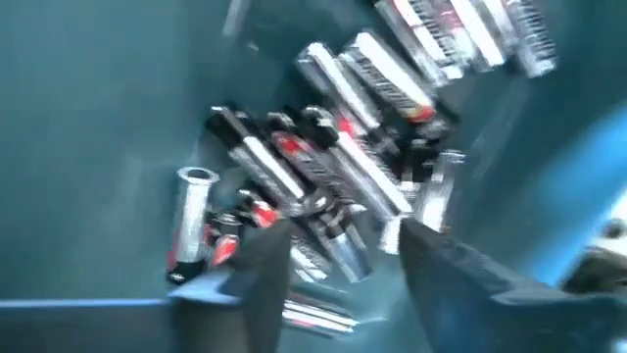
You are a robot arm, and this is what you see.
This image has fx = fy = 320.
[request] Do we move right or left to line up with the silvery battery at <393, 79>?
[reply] right
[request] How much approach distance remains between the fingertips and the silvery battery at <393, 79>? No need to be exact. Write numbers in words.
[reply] one inch
